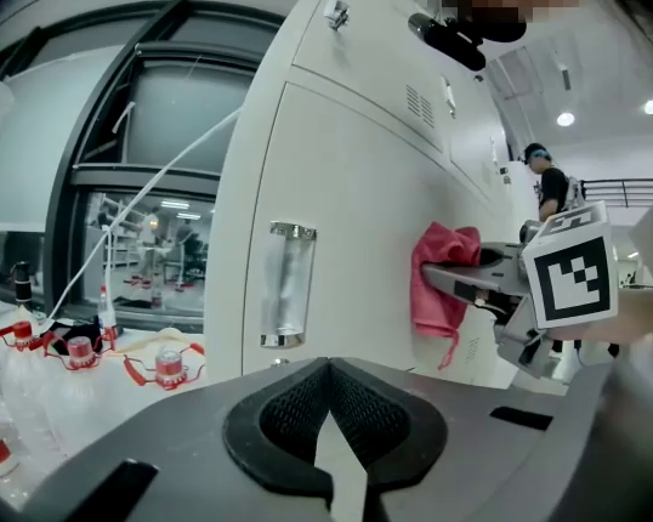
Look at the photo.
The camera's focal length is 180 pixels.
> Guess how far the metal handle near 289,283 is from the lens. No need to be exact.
152 millimeters.
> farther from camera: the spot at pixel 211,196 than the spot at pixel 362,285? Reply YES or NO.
YES.
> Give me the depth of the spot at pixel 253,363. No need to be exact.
139 millimeters.
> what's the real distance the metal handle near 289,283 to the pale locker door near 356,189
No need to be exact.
113 millimeters.
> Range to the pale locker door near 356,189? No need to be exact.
179 millimeters.
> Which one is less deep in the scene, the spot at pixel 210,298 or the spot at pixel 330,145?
The spot at pixel 210,298.
